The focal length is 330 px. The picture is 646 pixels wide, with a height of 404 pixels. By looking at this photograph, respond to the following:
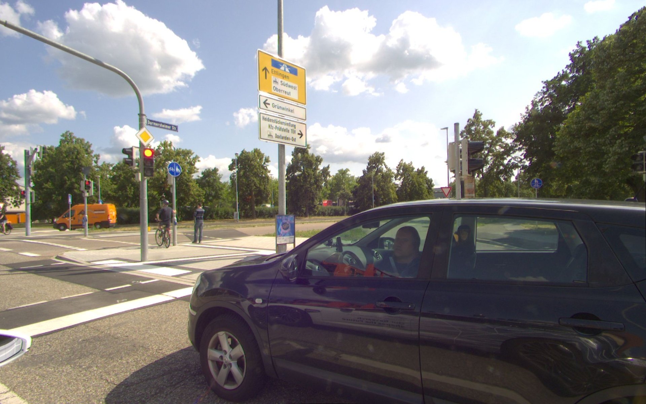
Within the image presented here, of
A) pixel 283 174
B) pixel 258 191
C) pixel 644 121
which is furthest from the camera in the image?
pixel 283 174

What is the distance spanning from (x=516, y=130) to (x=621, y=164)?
19.4 m

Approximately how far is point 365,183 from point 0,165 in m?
53.9

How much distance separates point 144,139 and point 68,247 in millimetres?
7060

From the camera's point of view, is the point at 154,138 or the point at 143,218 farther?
the point at 143,218

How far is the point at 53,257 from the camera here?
10.6 metres

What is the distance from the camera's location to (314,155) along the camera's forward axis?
173 ft

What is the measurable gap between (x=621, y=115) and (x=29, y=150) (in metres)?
37.2

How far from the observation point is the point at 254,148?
47.9m

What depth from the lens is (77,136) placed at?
49700 millimetres

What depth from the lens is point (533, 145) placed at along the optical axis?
3288 cm

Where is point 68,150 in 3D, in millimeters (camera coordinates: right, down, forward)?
(-36474, -7845, 47182)

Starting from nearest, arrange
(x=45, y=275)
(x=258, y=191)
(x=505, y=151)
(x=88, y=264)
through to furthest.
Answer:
1. (x=45, y=275)
2. (x=88, y=264)
3. (x=505, y=151)
4. (x=258, y=191)

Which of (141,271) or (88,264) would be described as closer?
(141,271)

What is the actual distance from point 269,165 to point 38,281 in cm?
4119

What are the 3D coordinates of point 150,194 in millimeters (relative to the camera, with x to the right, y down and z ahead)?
(-21422, -1645, 40941)

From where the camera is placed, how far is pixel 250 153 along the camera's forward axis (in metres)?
45.0

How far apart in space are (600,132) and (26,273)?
87.1 ft

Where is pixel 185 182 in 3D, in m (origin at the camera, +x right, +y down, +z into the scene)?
(-16.61, -2.99, 39.65)

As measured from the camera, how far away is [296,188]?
55.6 meters

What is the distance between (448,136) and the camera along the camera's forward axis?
31.1 metres

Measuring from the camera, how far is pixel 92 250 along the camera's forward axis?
471 inches

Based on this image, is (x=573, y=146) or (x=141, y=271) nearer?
(x=141, y=271)
